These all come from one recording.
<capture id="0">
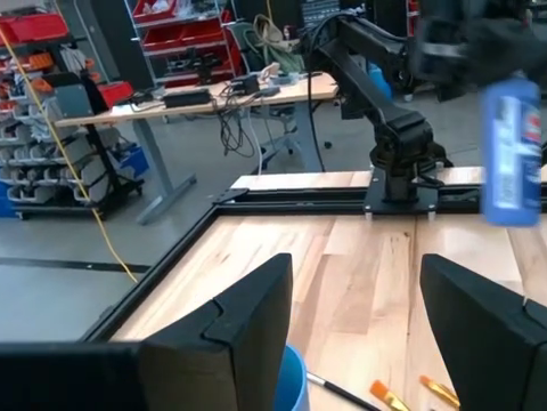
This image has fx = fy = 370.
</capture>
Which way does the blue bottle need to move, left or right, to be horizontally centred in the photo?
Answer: left
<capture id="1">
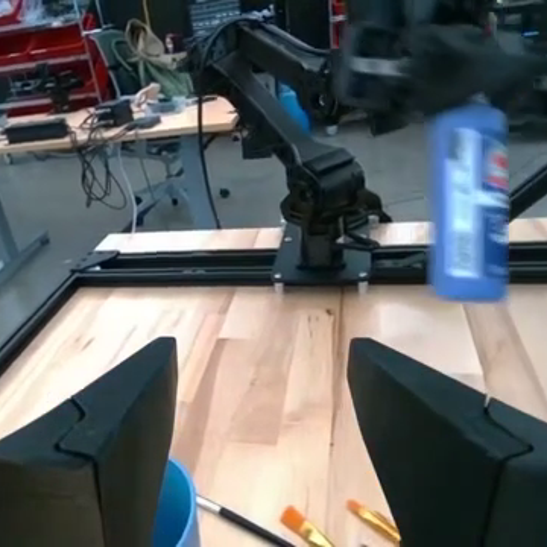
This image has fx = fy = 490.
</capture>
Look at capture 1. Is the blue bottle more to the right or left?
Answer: right
